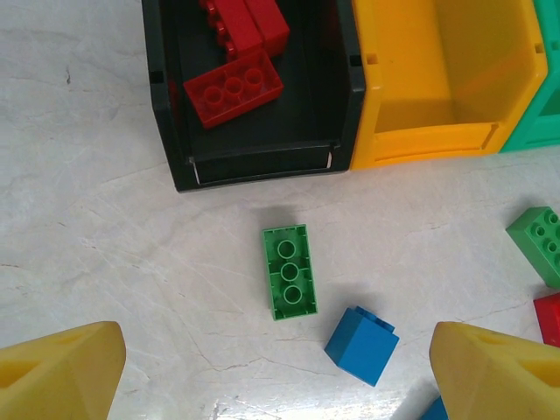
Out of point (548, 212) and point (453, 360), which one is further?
point (548, 212)

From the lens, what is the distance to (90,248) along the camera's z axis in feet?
0.805

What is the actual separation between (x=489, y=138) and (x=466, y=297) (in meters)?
0.130

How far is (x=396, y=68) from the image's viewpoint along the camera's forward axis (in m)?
0.284

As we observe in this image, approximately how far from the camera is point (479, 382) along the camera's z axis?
73mm

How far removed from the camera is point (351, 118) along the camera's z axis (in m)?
0.211

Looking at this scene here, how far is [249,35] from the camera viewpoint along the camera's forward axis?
236 mm

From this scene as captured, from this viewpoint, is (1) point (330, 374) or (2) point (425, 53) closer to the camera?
(1) point (330, 374)

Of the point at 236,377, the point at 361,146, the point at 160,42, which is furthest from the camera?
the point at 236,377

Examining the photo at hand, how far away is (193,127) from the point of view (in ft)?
0.844

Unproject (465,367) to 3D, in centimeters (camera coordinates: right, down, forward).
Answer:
(4.4, 3.6, 7.8)

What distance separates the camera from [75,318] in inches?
9.48

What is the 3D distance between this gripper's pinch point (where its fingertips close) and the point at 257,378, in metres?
0.186

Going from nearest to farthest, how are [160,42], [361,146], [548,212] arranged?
1. [160,42]
2. [361,146]
3. [548,212]

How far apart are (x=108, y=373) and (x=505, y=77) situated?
28.4 centimetres

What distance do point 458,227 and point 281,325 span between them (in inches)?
6.61

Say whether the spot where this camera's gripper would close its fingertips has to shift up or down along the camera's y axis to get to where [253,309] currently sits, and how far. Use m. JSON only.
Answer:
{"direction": "down", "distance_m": 0.039}

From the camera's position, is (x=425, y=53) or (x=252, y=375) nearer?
(x=252, y=375)

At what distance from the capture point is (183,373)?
0.815ft

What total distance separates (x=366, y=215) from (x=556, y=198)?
0.179m

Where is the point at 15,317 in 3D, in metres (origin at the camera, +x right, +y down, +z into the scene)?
(-0.180, 0.074, 0.236)

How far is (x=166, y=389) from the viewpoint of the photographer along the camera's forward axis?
246mm

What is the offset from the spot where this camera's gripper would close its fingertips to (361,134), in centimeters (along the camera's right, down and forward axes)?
(5.5, -8.5, 12.9)

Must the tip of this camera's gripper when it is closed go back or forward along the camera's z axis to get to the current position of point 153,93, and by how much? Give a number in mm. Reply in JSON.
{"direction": "forward", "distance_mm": 89}

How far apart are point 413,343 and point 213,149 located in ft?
0.721

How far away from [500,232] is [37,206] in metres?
0.366

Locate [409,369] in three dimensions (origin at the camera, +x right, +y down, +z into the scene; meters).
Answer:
(0.107, 0.127, 0.272)
